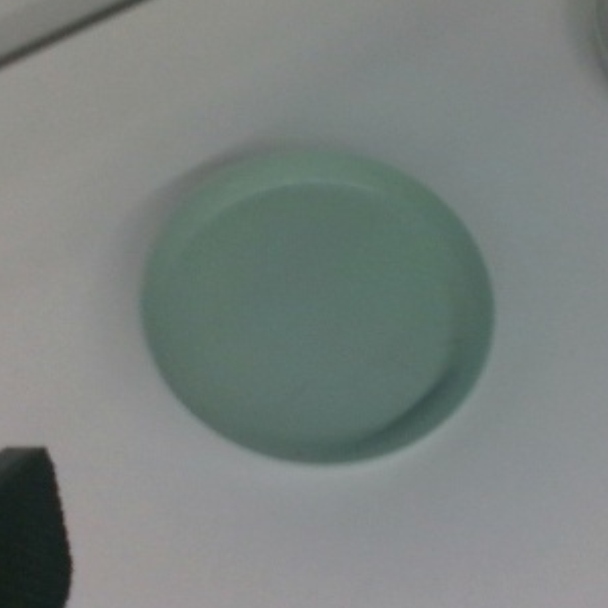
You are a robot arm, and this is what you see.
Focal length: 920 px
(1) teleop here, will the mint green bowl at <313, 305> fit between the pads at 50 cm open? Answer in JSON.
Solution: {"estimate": true}
